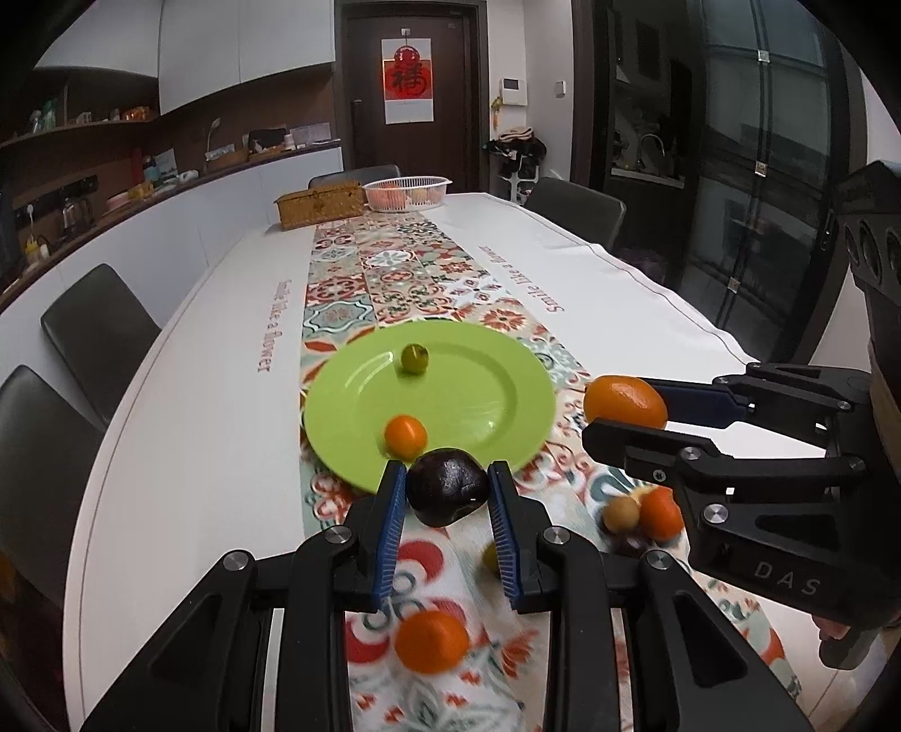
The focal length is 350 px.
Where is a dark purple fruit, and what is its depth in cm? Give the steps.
Location: (445, 481)
Edge pixels: (410, 504), (479, 465)
Size in the image = sqrt((479 - 410)**2 + (504 - 465)**2) = 79 px
Physical size ~ 2.7 cm
Distance from the camera = focal length * physical size / size in the image = 350 * 2.7 / 79 = 12.0 cm
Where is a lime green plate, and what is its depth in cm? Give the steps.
Location: (483, 397)
Edge pixels: (303, 421), (550, 381)
Size in the image = sqrt((550 - 303)**2 + (421 - 381)**2) = 250 px
Physical size ~ 21.8 cm
Distance from the camera = focal length * physical size / size in the image = 350 * 21.8 / 250 = 30.5 cm
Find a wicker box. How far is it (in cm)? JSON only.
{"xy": [333, 201], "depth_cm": 85.4}
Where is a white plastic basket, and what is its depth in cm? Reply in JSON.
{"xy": [411, 191], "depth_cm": 88.2}
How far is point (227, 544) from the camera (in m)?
0.20
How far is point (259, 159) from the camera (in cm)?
138.3
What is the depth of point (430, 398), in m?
0.31
